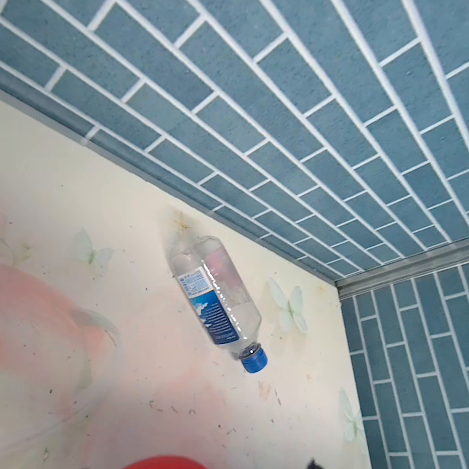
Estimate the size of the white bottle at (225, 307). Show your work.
Real size ≈ 18.4 cm
Edge pixels: (183, 234), (261, 369)
Apparent size = sqrt((261 - 183)^2 + (369 - 234)^2) = 156 px
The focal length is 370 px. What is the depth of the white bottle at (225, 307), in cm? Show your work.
Distance from the camera = focal length * real size / apparent size = 370 * 18.4 / 156 = 43.6 cm
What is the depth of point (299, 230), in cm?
63.8
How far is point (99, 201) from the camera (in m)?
0.392
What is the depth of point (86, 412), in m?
0.315
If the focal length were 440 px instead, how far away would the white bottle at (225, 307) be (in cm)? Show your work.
Distance from the camera = focal length * real size / apparent size = 440 * 18.4 / 156 = 51.9 cm
